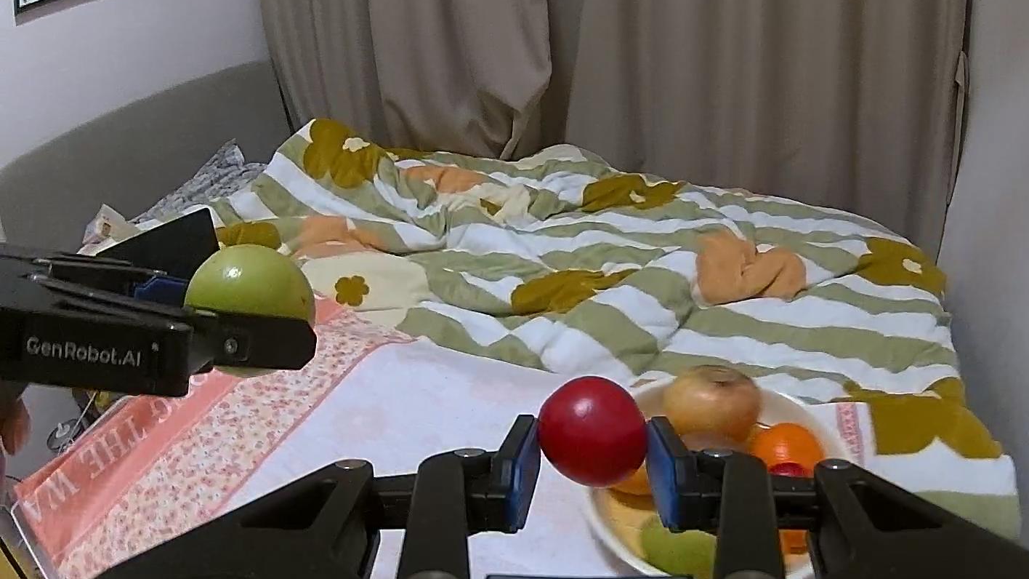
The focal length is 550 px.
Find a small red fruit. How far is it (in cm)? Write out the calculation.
Location: (591, 428)
Endpoints: (557, 389), (629, 475)
Size in the image = √((629 − 557)² + (475 − 389)²) = 112 px
Real size ≈ 3.0 cm
Depth = focal length × real size ÷ size in the image = 550 × 3.0 ÷ 112 = 14.7 cm
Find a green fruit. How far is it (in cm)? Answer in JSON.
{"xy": [248, 277], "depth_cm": 16.7}
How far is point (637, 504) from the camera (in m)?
0.363
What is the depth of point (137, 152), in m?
1.067
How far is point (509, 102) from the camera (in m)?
1.384
